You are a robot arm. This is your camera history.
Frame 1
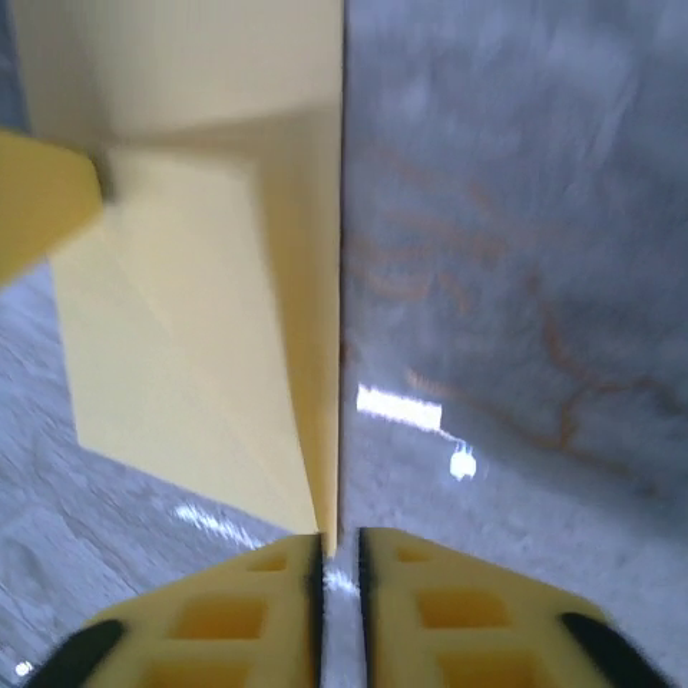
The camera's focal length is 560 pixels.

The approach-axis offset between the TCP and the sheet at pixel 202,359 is 0.056 m.
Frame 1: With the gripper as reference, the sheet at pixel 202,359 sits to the left.
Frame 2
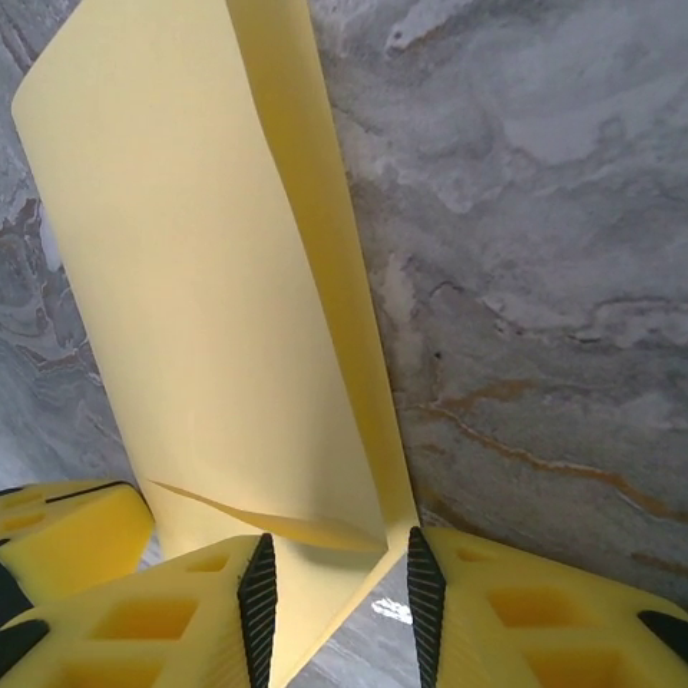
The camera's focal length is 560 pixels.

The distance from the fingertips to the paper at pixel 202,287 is 0.054 m.
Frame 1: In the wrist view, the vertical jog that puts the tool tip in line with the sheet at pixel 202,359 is 0.009 m up.
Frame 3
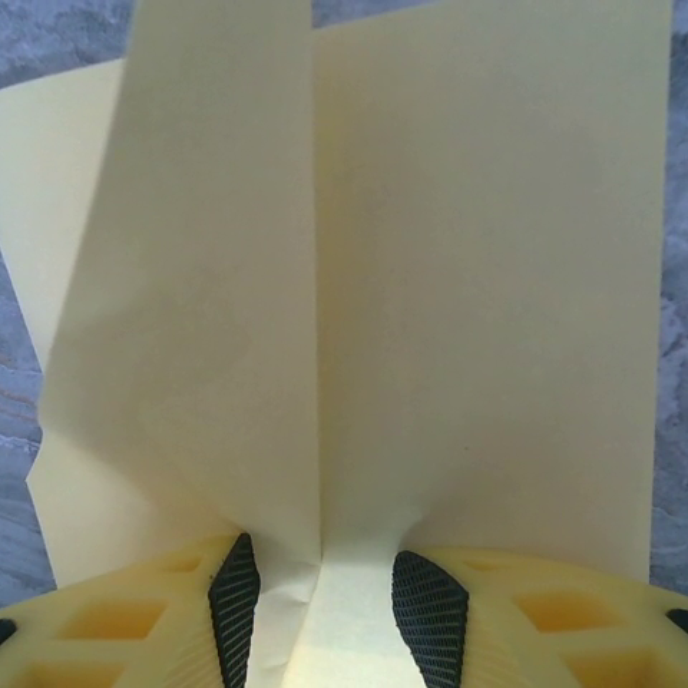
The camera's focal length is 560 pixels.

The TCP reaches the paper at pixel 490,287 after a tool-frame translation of 0.018 m to the right, 0.048 m up and 0.003 m back.
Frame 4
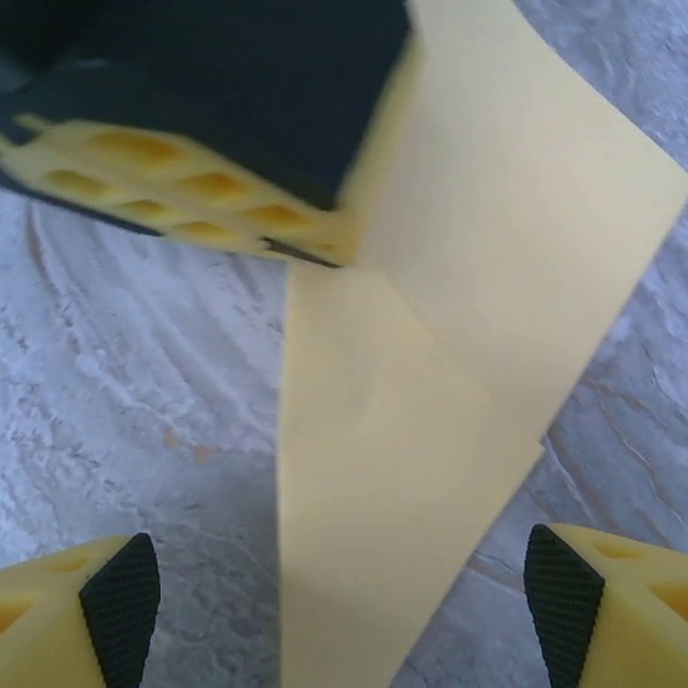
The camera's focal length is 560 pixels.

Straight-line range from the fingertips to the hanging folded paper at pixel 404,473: 0.041 m.
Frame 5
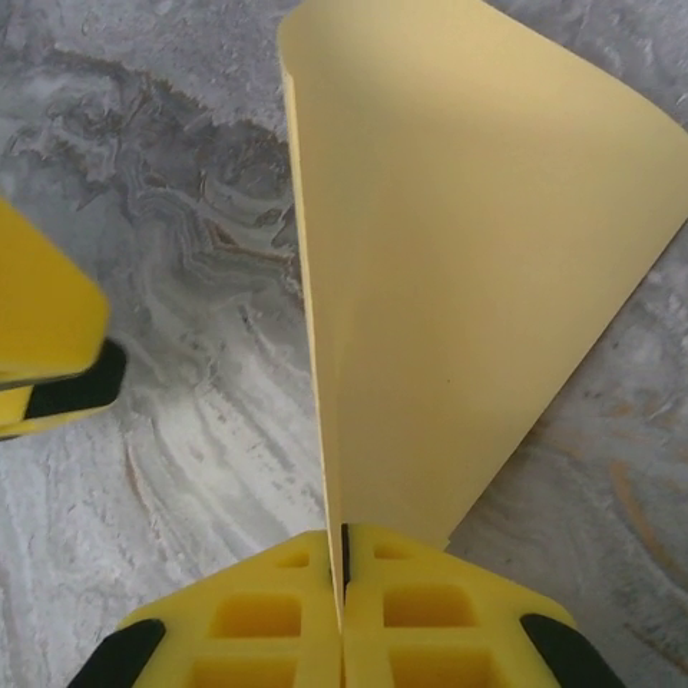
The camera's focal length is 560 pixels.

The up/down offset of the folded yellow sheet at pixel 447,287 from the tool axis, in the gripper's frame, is 0.025 m up.
